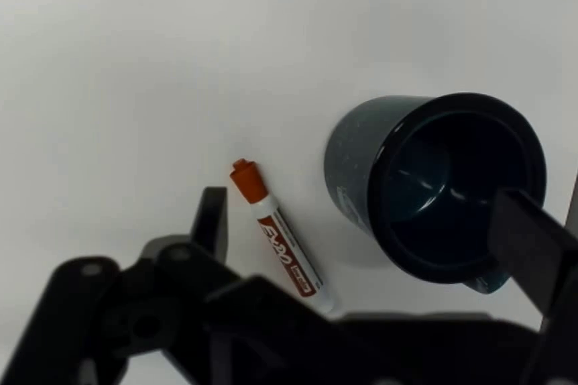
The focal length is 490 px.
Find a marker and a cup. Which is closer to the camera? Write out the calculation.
Marker: pixel (290, 245), depth: about 32.5 cm
Cup: pixel (355, 155), depth: about 27.7 cm
Depths: 27.7 < 32.5
Closer: cup
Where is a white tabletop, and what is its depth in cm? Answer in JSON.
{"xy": [570, 18], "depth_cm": 35.8}
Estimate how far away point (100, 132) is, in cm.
30.7
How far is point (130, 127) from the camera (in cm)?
30.9
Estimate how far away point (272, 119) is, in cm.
32.6
